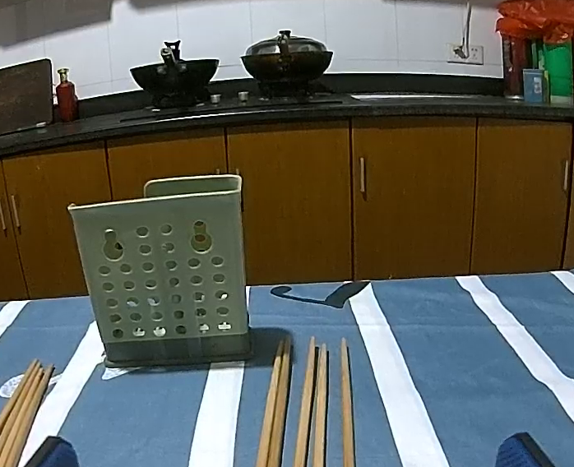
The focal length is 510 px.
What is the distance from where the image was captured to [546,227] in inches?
63.76

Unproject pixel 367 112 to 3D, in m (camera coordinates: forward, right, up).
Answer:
(1.496, 0.240, 0.372)

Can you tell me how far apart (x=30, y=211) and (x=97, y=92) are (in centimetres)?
68.0

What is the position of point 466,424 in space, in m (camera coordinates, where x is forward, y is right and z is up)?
(0.308, 0.122, -0.126)

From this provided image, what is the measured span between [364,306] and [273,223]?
110.3cm

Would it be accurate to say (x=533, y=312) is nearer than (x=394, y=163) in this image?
Yes

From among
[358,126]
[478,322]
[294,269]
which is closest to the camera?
[478,322]

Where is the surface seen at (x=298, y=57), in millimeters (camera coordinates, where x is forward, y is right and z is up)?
(1602, 36, 582)

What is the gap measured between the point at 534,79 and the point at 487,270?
2.617 feet

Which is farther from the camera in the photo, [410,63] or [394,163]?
[410,63]

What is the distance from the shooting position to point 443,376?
1.209 feet

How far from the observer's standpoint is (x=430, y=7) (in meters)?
1.93

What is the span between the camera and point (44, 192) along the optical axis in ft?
4.94

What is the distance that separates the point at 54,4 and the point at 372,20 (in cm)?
133.2

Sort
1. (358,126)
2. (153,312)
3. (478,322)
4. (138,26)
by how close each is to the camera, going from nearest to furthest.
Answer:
(153,312), (478,322), (358,126), (138,26)

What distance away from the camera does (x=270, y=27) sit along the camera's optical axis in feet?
6.34

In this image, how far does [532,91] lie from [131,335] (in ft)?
6.11

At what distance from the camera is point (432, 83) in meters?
2.01

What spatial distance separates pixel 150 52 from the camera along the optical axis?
1.94 metres

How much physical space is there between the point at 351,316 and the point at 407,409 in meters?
0.15

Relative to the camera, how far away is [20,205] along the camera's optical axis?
151.2 cm

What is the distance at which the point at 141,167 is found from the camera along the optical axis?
1.51 m

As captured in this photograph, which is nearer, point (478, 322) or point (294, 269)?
point (478, 322)
